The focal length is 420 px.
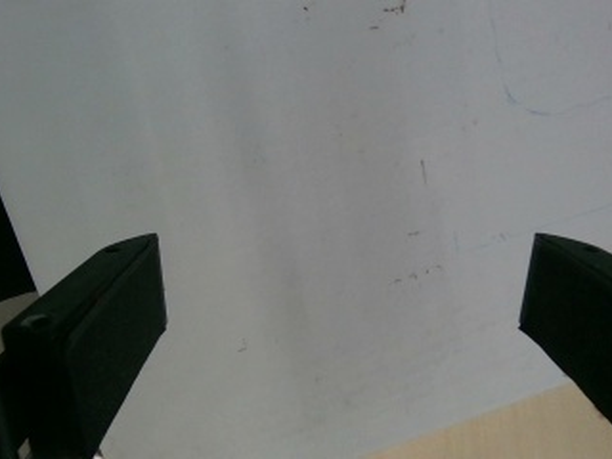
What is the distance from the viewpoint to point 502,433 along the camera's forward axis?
0.297 meters

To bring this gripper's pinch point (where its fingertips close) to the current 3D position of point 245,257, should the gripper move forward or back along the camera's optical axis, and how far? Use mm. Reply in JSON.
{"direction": "forward", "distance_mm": 134}

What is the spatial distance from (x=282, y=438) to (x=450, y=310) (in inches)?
5.43

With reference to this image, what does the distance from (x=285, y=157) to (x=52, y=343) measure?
0.193 meters

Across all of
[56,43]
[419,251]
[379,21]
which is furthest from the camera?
[419,251]

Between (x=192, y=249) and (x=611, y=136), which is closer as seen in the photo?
(x=192, y=249)

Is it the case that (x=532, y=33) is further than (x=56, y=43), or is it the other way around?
(x=532, y=33)

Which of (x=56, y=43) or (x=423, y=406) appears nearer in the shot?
(x=56, y=43)

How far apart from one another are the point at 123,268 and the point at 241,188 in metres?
0.164

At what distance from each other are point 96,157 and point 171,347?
11.7 centimetres

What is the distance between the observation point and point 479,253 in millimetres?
272

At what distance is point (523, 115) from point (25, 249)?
30.5 centimetres

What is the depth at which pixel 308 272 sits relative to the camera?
25.4cm

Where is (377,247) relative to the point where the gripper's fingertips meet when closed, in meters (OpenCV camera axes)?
(0.036, 0.005, 0.147)

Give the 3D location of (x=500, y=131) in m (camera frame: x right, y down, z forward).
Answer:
(0.122, -0.062, 0.262)

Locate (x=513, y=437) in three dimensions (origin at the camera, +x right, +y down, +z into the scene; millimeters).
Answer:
(150, 150, 299)

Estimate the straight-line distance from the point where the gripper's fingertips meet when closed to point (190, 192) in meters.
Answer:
0.146

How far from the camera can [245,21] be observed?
227 millimetres

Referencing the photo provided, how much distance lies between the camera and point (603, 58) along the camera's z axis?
266mm

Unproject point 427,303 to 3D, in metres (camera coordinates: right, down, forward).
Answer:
(0.079, 0.048, 0.271)

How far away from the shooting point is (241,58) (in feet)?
0.753

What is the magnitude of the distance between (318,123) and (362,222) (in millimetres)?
65

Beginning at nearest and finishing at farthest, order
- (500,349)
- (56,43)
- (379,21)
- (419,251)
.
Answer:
(56,43), (379,21), (419,251), (500,349)

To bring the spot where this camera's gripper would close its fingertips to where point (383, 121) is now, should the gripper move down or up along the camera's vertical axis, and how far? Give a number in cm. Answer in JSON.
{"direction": "up", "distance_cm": 7.1}

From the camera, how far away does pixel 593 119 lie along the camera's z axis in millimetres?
271

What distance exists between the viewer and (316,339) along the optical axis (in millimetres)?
262

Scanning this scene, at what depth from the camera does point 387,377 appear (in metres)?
0.274
